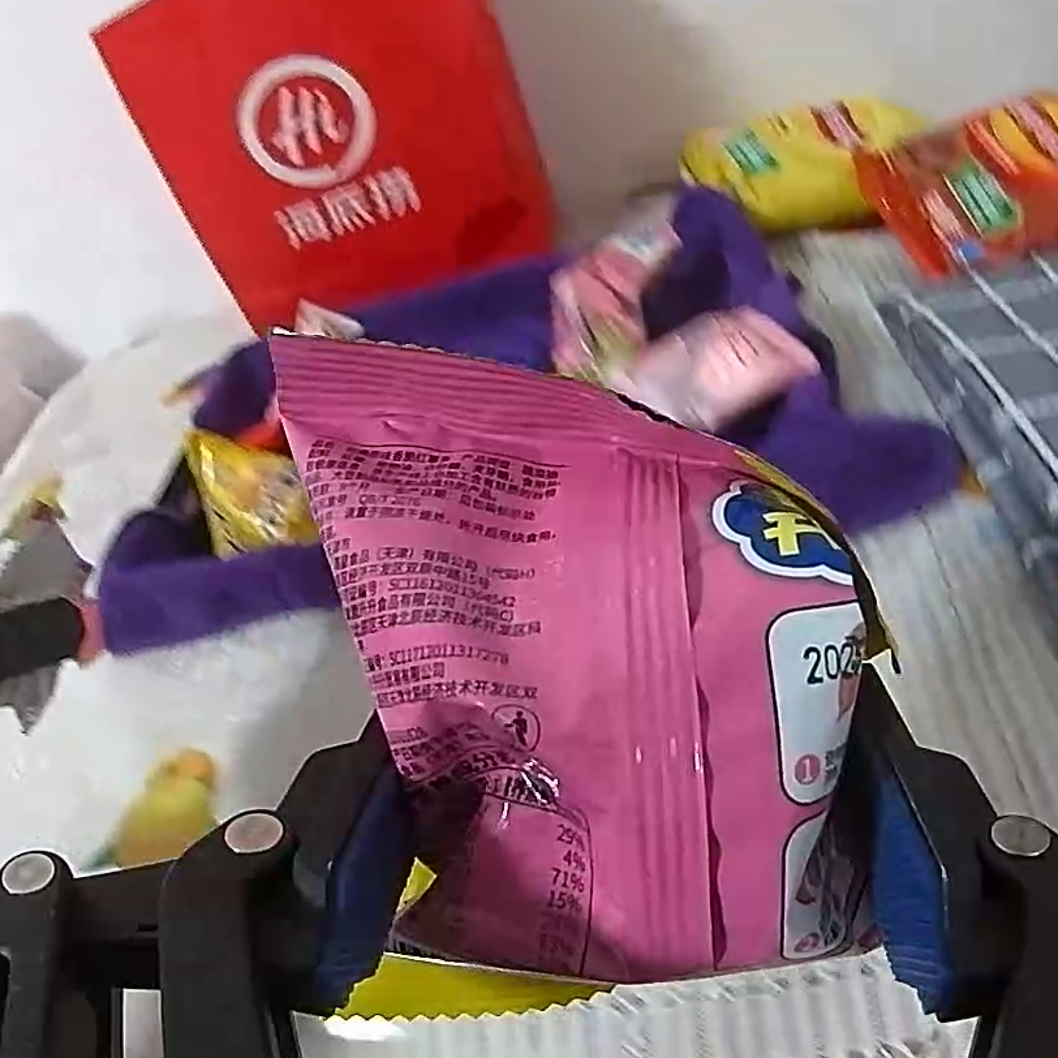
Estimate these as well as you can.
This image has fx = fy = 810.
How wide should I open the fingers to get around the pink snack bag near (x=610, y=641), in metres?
About 0.062 metres.
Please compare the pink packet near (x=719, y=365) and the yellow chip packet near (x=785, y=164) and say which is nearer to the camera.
The pink packet.
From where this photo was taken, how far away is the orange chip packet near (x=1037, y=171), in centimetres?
I'd say 39.1 centimetres.
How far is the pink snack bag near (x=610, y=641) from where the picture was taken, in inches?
3.7 inches.
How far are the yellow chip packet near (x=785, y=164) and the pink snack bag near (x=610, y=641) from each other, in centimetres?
My estimate is 43.0 centimetres.
